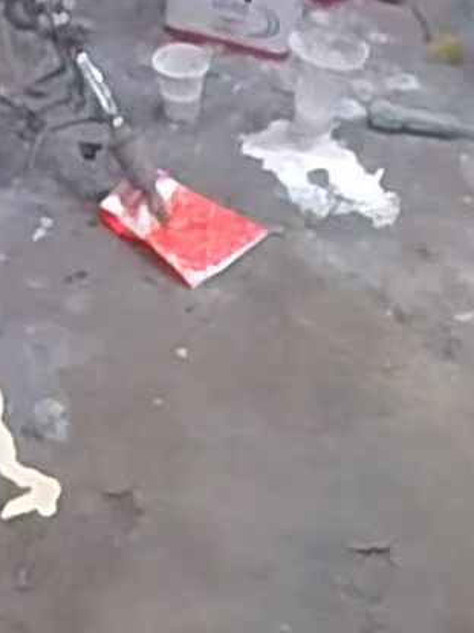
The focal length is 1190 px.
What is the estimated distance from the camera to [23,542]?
40.73 inches

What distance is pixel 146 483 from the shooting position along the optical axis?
42.88 inches

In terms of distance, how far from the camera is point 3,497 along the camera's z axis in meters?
1.07

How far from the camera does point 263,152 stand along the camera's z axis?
148.2 cm

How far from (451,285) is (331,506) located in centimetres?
36.8

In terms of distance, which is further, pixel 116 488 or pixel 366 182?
pixel 366 182

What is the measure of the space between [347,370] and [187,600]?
330 mm

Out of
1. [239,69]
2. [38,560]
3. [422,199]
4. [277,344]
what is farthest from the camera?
[239,69]

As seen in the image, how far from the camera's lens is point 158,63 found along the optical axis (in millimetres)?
1461

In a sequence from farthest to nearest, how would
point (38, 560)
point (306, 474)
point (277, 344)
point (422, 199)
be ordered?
point (422, 199) → point (277, 344) → point (306, 474) → point (38, 560)

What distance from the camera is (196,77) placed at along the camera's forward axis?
1.48m

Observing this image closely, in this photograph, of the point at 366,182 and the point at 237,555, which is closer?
the point at 237,555

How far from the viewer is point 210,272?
1.31 m

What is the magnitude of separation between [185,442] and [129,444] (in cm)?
5.5

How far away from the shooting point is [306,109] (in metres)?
1.50

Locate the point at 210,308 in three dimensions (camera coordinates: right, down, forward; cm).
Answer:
(-2.8, -0.8, 128.1)

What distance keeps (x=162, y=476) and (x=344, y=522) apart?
172 mm

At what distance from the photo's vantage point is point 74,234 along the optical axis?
4.403 ft

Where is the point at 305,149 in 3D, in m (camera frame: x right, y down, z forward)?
(0.085, -0.206, 1.481)

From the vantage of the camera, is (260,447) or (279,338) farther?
(279,338)

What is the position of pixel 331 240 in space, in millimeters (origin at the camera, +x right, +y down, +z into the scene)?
(110, -88, 1390)

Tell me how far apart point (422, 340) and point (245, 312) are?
0.19 meters

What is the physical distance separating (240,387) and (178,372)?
65 mm
